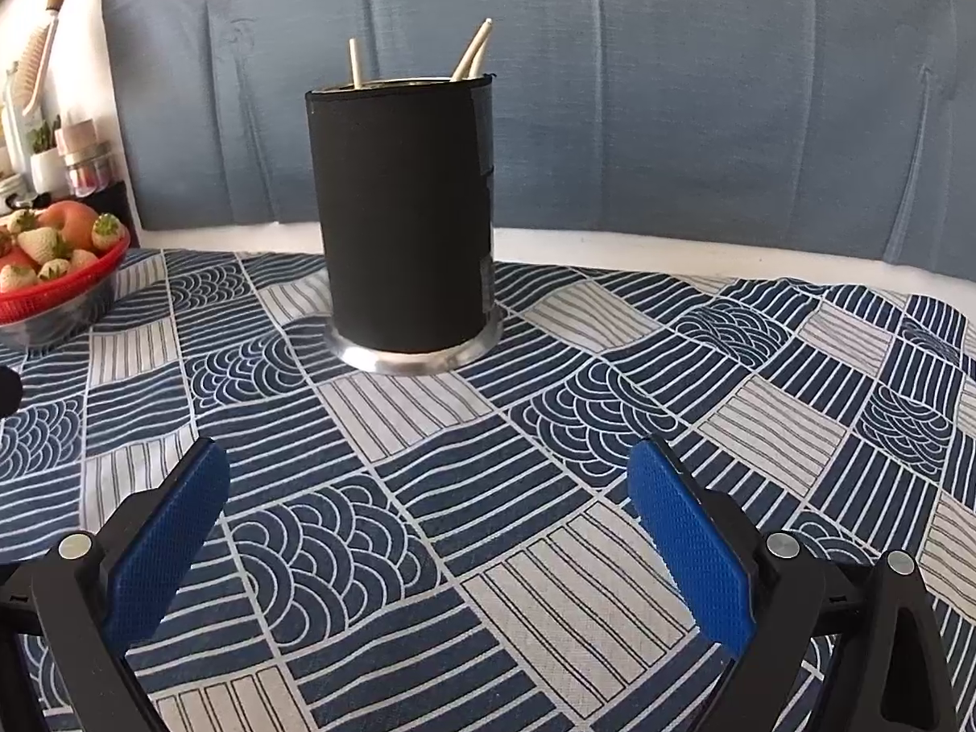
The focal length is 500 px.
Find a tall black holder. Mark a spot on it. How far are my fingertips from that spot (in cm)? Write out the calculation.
Where the fingertips would meet: pixel (426, 438), depth ≈ 12.9 cm
Tall black holder: pixel (399, 150), depth ≈ 23.5 cm
Ahead = object depth − fingertip depth = 23.5 − 12.9 = 10.6 cm
Right of the fingertips ≈ -1.2 cm
Down from the fingertips ≈ -11.1 cm
Total distance = √(ahead² + right² + down²) = √(10.6² + (-1.2)² + (-11.1)²) = 15.4 cm
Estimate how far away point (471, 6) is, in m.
0.373
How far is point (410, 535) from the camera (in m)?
0.187
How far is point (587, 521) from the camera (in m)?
0.185
